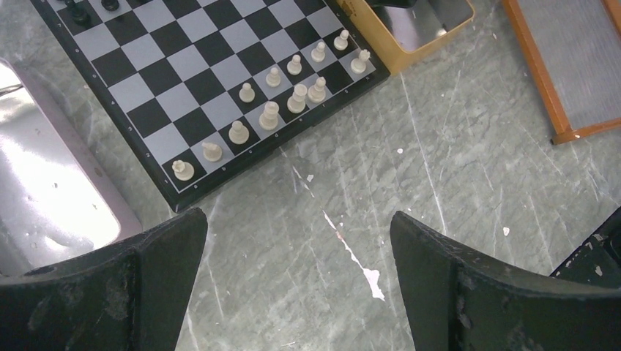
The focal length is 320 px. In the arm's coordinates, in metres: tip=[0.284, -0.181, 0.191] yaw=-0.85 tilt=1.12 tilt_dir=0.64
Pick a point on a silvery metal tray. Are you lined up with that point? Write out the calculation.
Silvery metal tray: pixel (44, 197)
Going straight down, the gripper lands at: (272, 233)
Offset right in the picture ≈ -0.216 m
Offset up in the picture ≈ 0.028 m
Picture right, in the arm's axes = (cos(yaw), sin(yaw)) = (cos(-0.85), sin(-0.85)) = (0.660, -0.751)
Picture up, in the arm's axes = (-sin(yaw), cos(yaw)) = (0.751, 0.660)
Move = offset right · picture right + offset up · picture up = -0.216 · (0.660, -0.751) + 0.028 · (0.751, 0.660) = (-0.122, 0.181) m
Target = tip + move = (0.284, -0.181) + (-0.122, 0.181) = (0.162, 0.000) m
Distance to move = √((-0.122)² + 0.181²) = 0.218 m
Lined up (within 0.02 m)? 0.218 ≥ 0.02, so no
